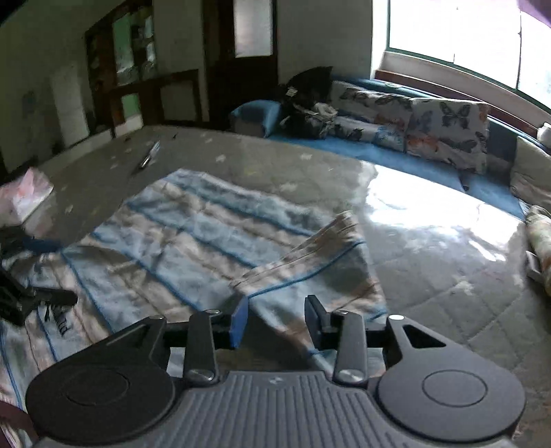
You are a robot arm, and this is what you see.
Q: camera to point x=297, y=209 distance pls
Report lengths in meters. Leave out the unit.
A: 0.298
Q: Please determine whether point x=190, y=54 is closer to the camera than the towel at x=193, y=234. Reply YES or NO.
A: NO
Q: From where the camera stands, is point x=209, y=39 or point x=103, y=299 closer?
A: point x=103, y=299
